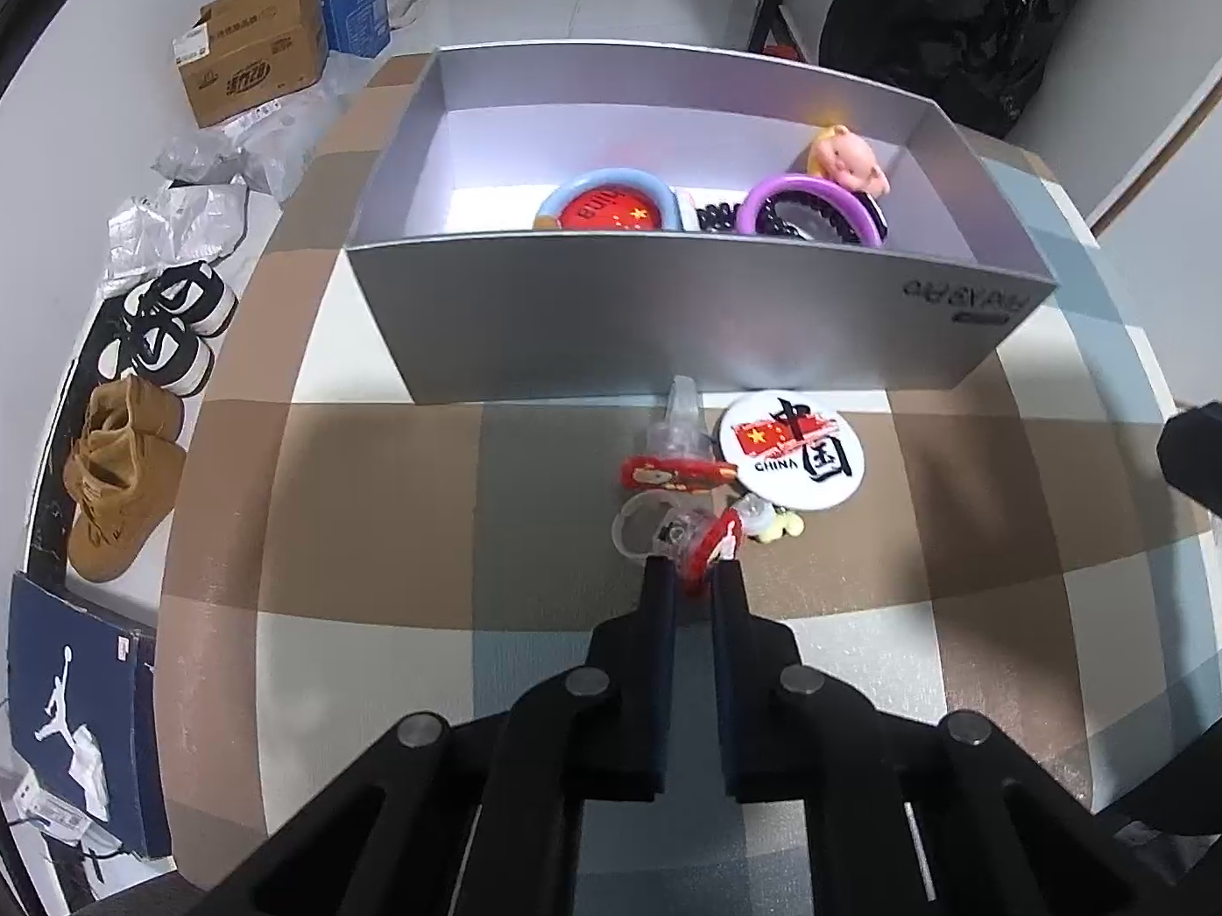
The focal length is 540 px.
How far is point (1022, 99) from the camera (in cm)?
36.2
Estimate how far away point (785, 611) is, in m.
0.135
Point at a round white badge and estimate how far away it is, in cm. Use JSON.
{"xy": [799, 454], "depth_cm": 14.5}
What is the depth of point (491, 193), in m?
0.175
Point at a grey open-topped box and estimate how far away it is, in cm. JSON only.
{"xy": [482, 305], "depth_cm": 10.7}
